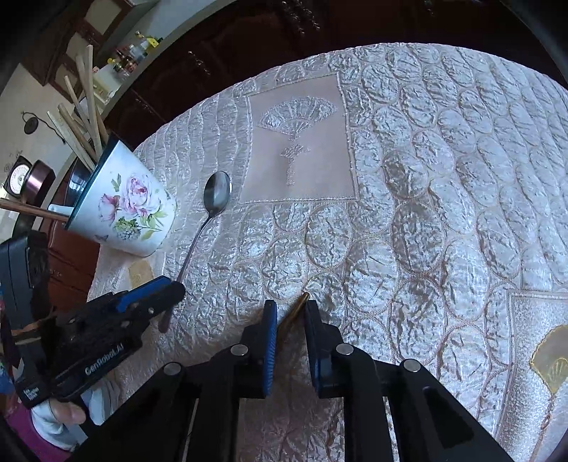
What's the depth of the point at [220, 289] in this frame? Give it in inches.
It's about 6.1 inches away.
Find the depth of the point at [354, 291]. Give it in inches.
About 4.5 inches from the camera.
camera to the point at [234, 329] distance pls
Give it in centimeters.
It's about 13.7 centimeters away.
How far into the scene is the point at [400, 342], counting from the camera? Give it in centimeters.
9.2 centimeters or so.
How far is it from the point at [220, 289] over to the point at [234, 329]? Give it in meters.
It comes to 0.032 meters.
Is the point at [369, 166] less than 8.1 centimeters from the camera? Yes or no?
No.
